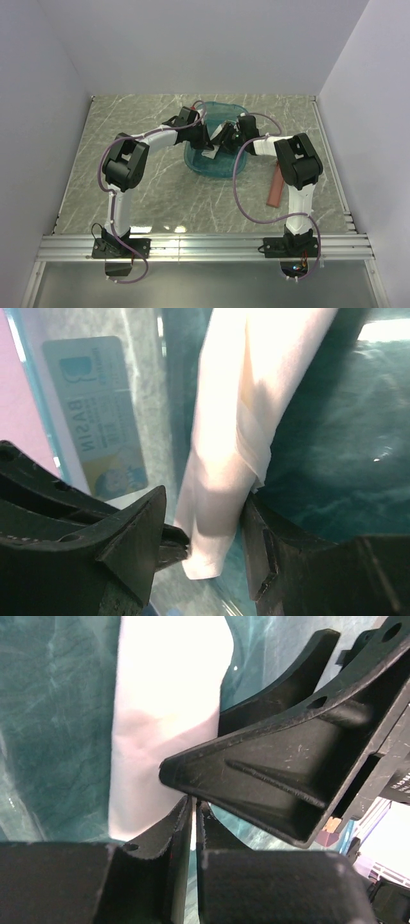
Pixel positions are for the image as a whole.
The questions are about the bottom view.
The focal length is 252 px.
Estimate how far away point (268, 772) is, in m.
0.119
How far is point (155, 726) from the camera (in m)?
0.137
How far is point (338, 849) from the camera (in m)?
0.483
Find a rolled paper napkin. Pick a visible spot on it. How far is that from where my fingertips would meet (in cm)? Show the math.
Where the fingertips would meet: pixel (194, 801), depth ≈ 14.9 cm
Rolled paper napkin: pixel (163, 712), depth ≈ 13.6 cm
Ahead = object depth - fingertip depth = 13.6 - 14.9 = -1.3 cm
Right of the fingertips ≈ -1.6 cm
Down from the fingertips ≈ -5.0 cm
Distance = sqrt(ahead^2 + right^2 + down^2) = sqrt((-1.3)^2 + (-1.6)^2 + (-5.0)^2) = 5.4 cm
